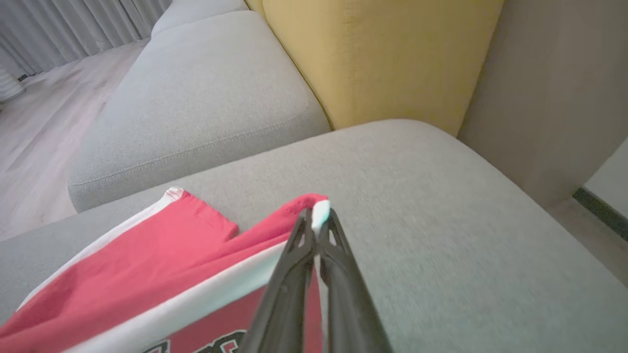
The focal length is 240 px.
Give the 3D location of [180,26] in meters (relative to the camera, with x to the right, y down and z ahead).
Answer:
(-0.596, -0.756, 1.047)

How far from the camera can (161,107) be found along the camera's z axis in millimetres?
521

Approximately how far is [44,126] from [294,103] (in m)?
2.00

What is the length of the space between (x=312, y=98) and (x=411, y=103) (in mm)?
208

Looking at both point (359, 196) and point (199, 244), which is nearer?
point (199, 244)

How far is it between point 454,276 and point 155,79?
0.78m

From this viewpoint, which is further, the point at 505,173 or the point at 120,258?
the point at 505,173

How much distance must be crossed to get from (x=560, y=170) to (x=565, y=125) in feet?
0.50

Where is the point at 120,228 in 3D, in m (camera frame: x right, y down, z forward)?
(-0.229, 0.038, 0.280)

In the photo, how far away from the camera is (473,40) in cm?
41.2

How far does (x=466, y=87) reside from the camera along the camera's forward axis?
48.4 cm

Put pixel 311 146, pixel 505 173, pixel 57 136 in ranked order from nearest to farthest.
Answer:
pixel 311 146, pixel 505 173, pixel 57 136

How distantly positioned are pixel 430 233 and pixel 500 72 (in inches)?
17.22

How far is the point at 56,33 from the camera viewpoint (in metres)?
2.33

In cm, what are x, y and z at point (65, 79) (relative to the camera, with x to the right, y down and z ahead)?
(-228.4, -107.2, 210.3)

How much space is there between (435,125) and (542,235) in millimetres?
361

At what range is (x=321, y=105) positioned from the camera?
0.55 m

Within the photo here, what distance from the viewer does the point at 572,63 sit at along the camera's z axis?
1.150 ft

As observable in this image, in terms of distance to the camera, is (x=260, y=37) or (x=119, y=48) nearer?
(x=260, y=37)

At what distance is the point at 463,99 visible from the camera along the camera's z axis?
0.51m

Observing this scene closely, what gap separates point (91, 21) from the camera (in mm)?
2378

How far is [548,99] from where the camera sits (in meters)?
0.40

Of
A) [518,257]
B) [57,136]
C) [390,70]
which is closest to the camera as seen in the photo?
[518,257]
